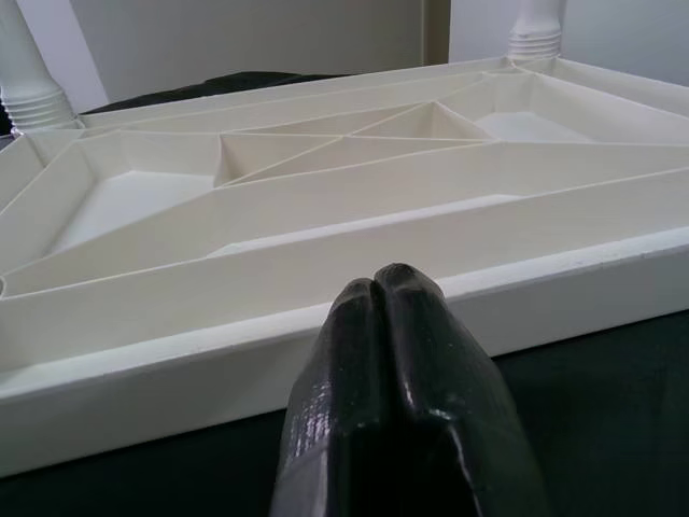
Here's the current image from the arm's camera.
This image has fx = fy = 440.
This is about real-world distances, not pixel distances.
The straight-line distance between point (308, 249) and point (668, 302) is 12.3 centimetres.
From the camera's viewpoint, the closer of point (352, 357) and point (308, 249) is point (352, 357).
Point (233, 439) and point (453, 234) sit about 8.6 centimetres from each other.
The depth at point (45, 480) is 11.6 centimetres.
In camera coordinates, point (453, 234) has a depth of 12.9 centimetres.
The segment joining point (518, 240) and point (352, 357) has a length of 8.8 centimetres.
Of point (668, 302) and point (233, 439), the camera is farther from point (668, 302).
